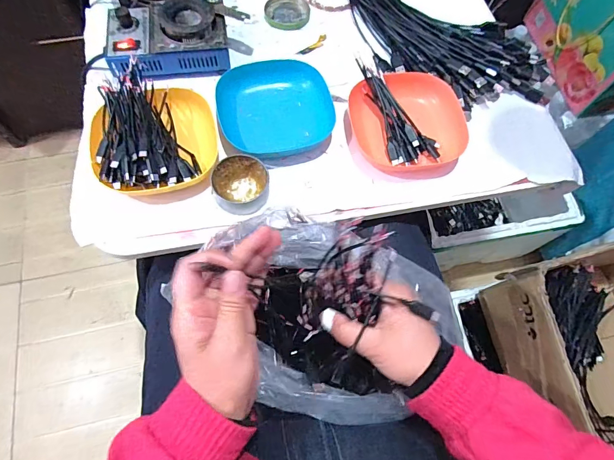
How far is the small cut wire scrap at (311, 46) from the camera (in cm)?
55.2
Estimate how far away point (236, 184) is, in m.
0.42
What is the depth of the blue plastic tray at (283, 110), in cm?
48.5
